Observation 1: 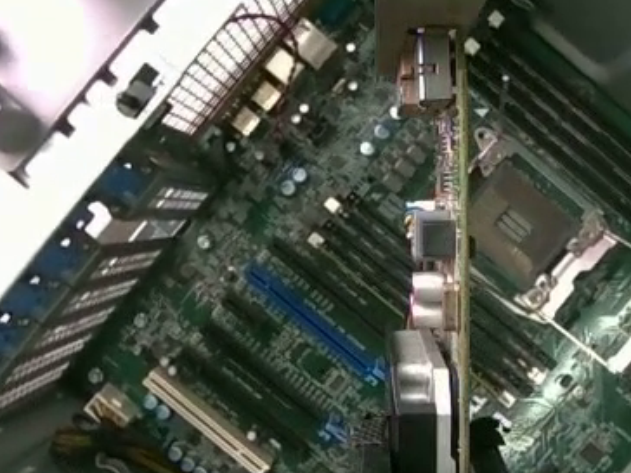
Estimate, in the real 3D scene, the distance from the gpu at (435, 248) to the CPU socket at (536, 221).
9.8 inches.
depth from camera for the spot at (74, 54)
16.5 inches.
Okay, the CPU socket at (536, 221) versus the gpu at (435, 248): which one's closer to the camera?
The gpu.
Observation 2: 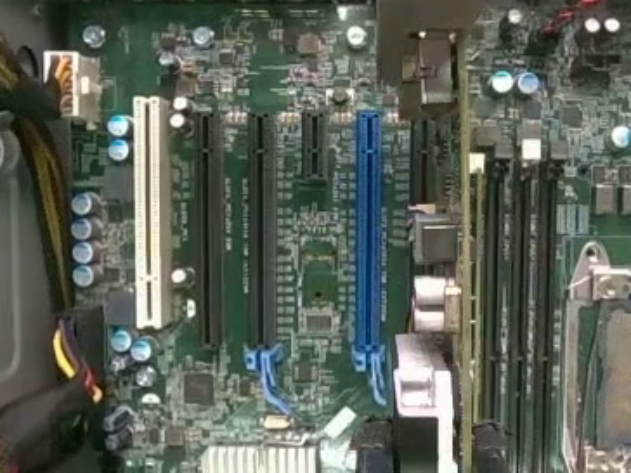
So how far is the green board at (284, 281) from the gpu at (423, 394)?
5.5 inches.
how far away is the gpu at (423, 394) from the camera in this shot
5.3 inches.
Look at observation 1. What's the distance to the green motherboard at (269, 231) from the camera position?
15.6 inches.
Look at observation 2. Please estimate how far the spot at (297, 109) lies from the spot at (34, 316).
4.9 inches.
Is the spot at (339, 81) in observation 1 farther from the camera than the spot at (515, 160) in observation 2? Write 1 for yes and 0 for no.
1
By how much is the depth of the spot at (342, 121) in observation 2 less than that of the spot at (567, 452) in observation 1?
4.7 inches.
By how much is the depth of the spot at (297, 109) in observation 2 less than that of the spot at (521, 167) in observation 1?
4.6 inches.
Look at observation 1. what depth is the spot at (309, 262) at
15.4 inches.
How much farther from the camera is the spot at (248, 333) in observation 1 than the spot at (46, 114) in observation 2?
7.0 inches.
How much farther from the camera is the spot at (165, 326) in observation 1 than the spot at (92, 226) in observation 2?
5.3 inches.
